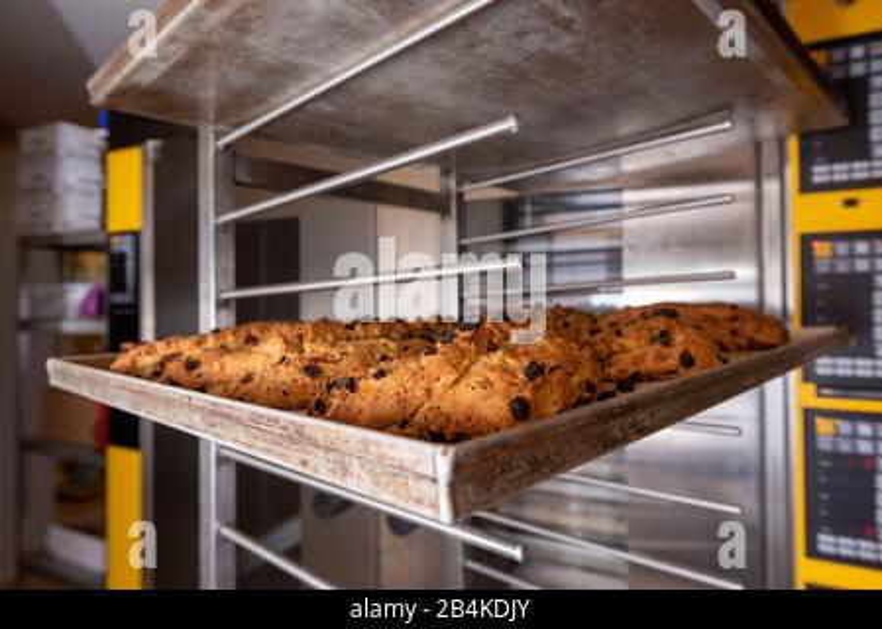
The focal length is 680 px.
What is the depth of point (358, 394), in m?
0.649
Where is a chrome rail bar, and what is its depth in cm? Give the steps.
Position in the image: (384, 508)
Endpoints: (219, 453), (521, 555)
Size in the image = √((521 − 219)² + (555 − 453)²) = 319 px
True size ≈ 32.7 cm
Distance = focal length × true size ÷ size in the image = 680 × 32.7 ÷ 319 = 69.7 cm
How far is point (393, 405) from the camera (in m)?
0.626
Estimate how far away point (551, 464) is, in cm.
55.0
